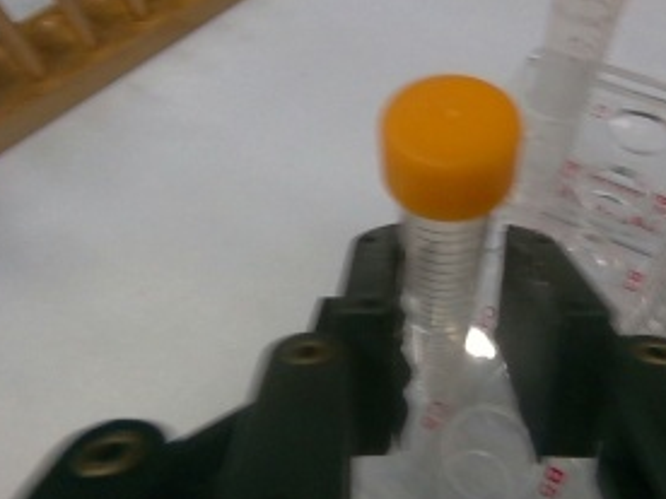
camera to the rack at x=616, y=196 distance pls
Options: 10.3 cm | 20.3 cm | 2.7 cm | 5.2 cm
20.3 cm
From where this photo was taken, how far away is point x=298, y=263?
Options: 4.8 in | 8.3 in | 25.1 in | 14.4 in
8.3 in
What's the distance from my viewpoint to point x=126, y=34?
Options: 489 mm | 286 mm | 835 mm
286 mm
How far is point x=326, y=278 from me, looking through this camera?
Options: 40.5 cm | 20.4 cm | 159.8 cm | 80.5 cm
20.4 cm
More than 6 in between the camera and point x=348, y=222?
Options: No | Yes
Yes
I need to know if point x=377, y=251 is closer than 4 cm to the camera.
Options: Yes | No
No
